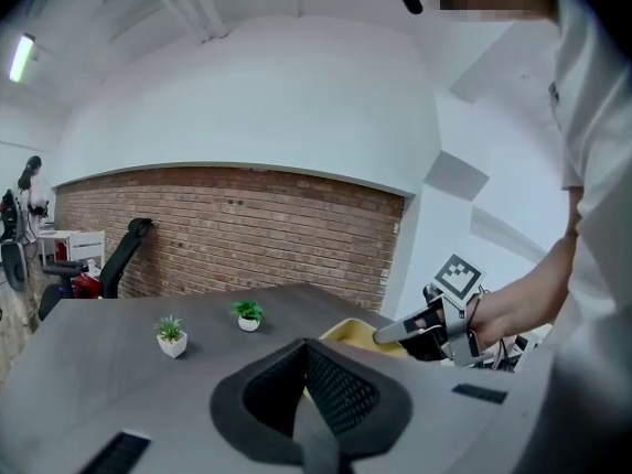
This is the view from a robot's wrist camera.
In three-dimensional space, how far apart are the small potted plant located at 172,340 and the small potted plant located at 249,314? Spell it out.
eight inches
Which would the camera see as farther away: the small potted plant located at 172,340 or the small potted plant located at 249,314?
the small potted plant located at 249,314
